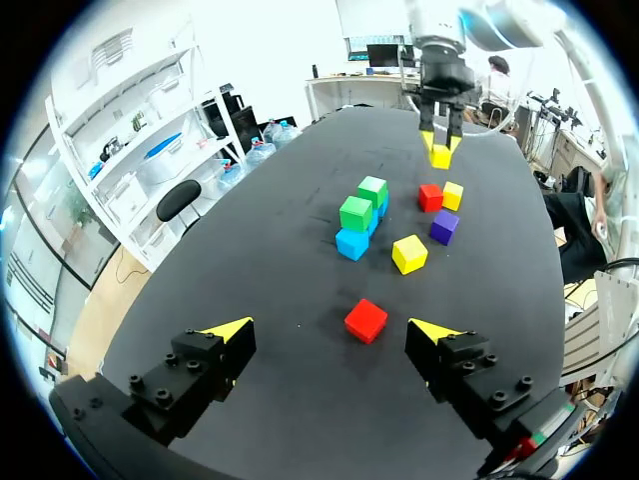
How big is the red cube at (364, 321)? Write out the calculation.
Actual size ≈ 3.5 cm
Edges: (355, 336), (376, 305)
Size in pixels = √((376 - 355)² + (336 - 305)²) = 37 px
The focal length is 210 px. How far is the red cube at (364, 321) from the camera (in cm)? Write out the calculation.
Distance from the camera = focal length · actual size / size in pixels = 210 · 3.5 / 37 = 19.9 cm
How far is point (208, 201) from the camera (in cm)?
144.1
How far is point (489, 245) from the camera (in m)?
0.239
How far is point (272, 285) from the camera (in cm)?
26.1
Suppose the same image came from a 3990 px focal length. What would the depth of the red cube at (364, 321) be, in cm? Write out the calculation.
Distance from the camera = focal length · actual size / size in pixels = 3990 · 3.5 / 37 = 377.4 cm
